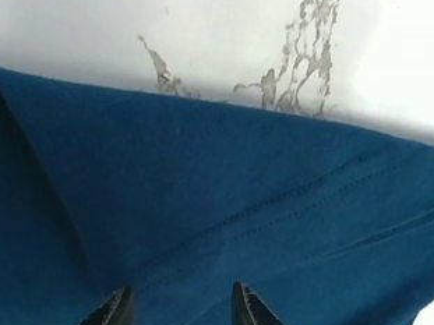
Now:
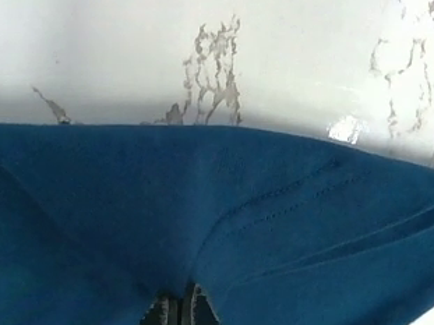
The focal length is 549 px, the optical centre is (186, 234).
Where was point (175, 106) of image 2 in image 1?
[271, 71]
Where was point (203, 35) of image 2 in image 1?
[308, 0]
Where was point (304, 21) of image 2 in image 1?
out of view
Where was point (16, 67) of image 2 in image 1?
[125, 11]
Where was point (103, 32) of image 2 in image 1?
out of view
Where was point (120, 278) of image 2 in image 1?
moved
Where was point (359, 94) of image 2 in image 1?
out of view
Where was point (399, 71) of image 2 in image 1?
out of view
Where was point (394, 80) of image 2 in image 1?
out of view
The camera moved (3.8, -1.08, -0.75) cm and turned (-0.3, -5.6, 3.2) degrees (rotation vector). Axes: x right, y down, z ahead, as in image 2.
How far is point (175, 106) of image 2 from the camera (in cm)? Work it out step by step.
In image 1: (271, 71)
Lens distortion: small
With the camera's turn undone = (271, 71) rotated by (0.3, 5.6, -3.2) degrees = (318, 59)
Shift in x = 318 - 175 = 143 px
Pixels from centre = 318 - 186 = 132 px
Depth = (focal length × move right - pixels from centre × move ahead) / shift = (549 × 3.8 - 132 × (-0.75)) / 143 = (2086.2 - (-99)) / 143 = 2185.2 / 143 = 15.3 cm
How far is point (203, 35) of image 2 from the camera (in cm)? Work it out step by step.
In image 1: (308, 0)
Lens distortion: small
With the camera's turn undone = (308, 0) rotated by (0.3, 5.6, -3.2) degrees = (352, -18)
Shift in x = 352 - 203 = 149 px
Pixels from centre = 352 - 186 = 166 px
Depth = (focal length × move right - pixels from centre × move ahead) / shift = (549 × 3.8 - 166 × (-0.75)) / 149 = (2086.2 - (-124.5)) / 149 = 2210.7 / 149 = 14.8 cm
